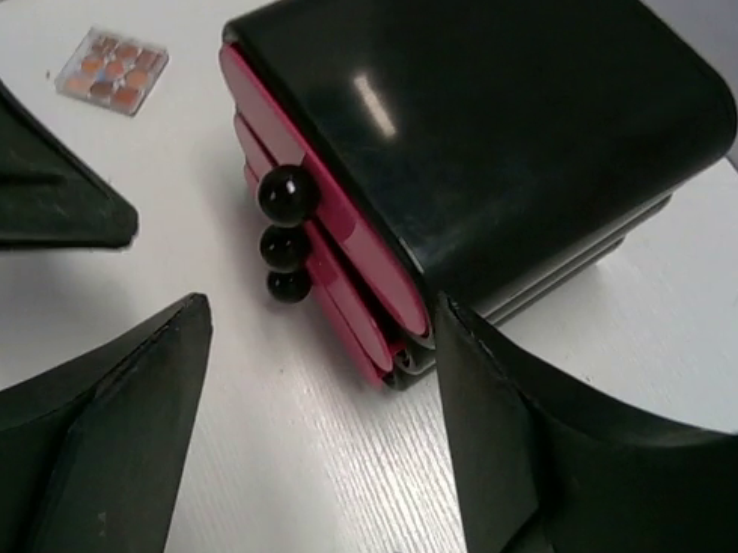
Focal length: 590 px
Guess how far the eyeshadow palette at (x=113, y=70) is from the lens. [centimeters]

~49.7 centimeters

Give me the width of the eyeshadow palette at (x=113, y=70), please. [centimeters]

~7.7 centimeters

